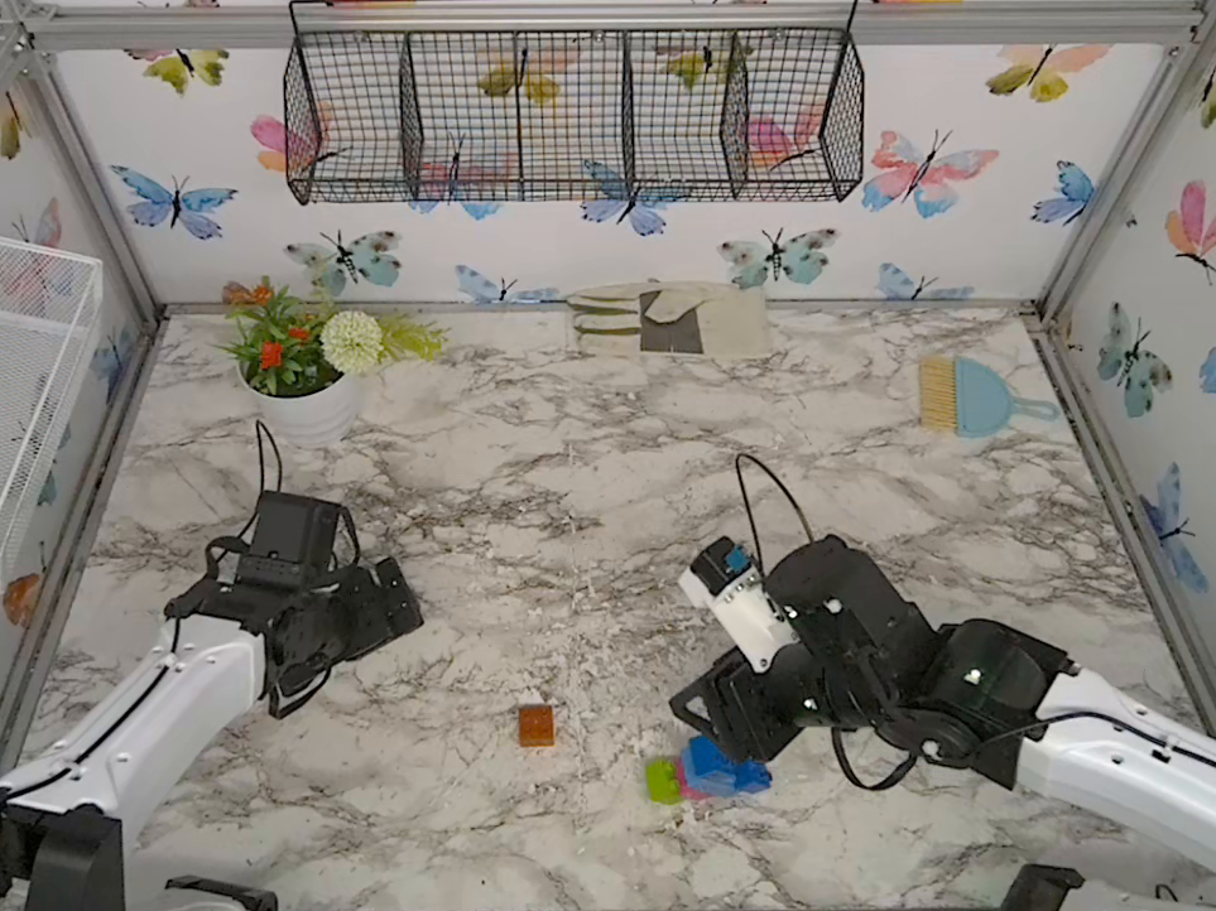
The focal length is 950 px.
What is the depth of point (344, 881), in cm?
81.4
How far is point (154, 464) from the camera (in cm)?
108.6
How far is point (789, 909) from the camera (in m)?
0.799
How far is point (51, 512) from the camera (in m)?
1.075
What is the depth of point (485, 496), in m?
1.051
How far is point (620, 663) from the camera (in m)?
0.930
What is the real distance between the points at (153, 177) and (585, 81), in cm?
52.8
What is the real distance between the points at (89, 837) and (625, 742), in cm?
54.4
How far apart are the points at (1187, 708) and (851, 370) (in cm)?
48.7
